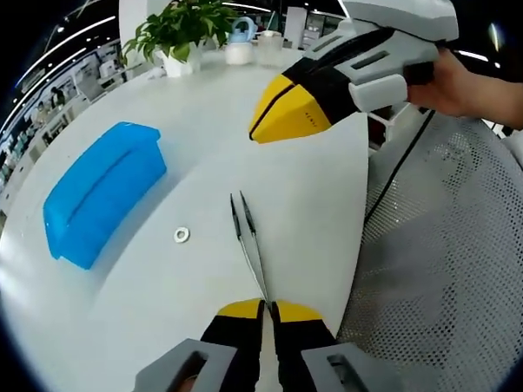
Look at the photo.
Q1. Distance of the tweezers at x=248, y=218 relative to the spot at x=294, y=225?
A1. 4.3 centimeters

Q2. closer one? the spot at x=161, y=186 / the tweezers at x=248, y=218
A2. The tweezers at x=248, y=218

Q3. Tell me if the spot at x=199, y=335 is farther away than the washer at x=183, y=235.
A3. No

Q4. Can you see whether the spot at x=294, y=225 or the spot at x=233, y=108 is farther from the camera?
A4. The spot at x=233, y=108

